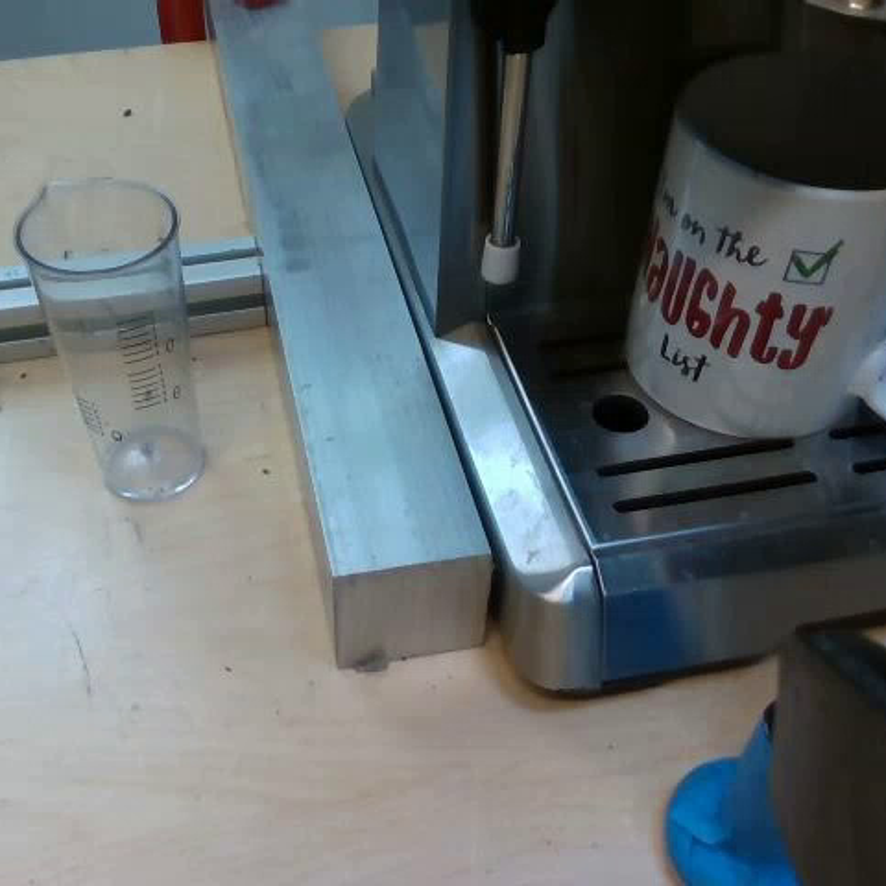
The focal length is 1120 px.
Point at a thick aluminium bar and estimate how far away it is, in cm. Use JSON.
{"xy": [342, 371], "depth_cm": 40.2}
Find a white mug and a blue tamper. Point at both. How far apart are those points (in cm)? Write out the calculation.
White mug: pixel (766, 240), depth ≈ 31.0 cm
Blue tamper: pixel (715, 831), depth ≈ 31.7 cm
Difference across the image ≈ 16.5 cm
Depth difference = 31.7 - 31.0 = 0.7 cm
Distance = √(difference across the image² + depth difference²) = √(16.5² + 0.7²) = 16.5 cm
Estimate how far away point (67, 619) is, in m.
0.395
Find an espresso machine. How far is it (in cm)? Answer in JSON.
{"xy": [545, 552], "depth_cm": 34.0}
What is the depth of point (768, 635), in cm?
35.7
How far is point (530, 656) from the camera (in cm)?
35.4
